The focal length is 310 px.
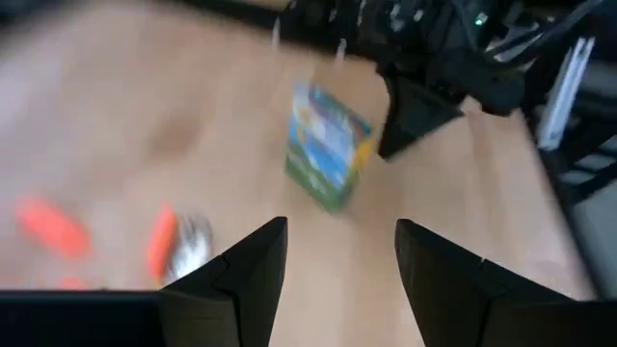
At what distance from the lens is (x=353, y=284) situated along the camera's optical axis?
10.82 inches

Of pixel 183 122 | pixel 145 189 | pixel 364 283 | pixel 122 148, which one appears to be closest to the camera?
pixel 364 283

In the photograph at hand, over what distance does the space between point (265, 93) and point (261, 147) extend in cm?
10.7

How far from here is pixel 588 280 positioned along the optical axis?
1.026ft

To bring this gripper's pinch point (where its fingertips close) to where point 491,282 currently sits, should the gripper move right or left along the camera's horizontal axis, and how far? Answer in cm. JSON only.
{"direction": "right", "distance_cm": 2.6}

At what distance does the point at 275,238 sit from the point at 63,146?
353 mm

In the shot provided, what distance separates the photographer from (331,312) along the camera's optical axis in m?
0.257

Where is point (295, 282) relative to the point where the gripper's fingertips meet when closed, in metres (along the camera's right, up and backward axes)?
(-0.024, -0.072, -0.159)

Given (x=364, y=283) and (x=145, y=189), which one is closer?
(x=364, y=283)

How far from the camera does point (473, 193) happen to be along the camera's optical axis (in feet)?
1.207

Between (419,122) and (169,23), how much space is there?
1.530 feet

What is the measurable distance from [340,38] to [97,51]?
366 mm

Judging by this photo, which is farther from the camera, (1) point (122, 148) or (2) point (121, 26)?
(2) point (121, 26)

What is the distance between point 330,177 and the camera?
11.59 inches

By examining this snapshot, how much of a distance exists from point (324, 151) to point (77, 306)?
254 mm

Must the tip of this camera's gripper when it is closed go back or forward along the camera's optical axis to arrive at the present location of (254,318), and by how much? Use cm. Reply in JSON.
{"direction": "back", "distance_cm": 4.1}

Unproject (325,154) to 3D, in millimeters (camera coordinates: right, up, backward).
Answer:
(13, 20, -285)

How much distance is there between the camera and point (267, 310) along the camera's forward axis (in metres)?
0.080

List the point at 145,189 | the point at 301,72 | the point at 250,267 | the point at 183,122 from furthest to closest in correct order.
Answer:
the point at 301,72
the point at 183,122
the point at 145,189
the point at 250,267

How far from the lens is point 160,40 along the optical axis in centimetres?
48.5

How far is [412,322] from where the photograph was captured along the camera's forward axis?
0.856 feet

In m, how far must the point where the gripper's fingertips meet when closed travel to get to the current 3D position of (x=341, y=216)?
0.212

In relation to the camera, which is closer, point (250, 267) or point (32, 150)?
point (250, 267)

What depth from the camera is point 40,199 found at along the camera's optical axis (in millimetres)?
284

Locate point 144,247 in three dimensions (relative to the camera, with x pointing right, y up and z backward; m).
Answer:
(-0.145, -0.061, -0.269)

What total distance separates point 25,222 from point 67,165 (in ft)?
0.223

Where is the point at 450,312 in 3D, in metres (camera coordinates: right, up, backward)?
(0.032, -0.031, -0.071)
